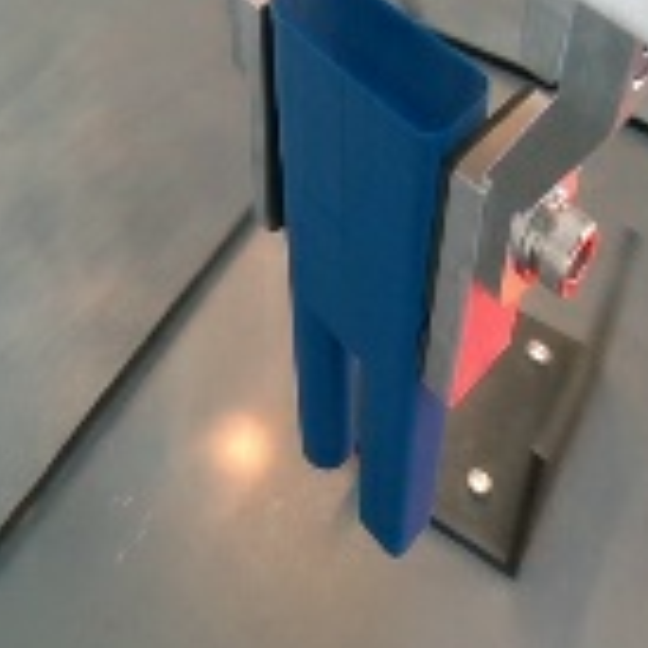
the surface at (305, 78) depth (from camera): 4.9 inches.
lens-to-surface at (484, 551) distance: 13.8 inches.
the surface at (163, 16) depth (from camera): 18.4 inches.
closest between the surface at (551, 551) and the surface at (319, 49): The surface at (319, 49).
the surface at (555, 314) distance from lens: 17.2 inches.
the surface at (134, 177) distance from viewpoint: 17.2 inches.
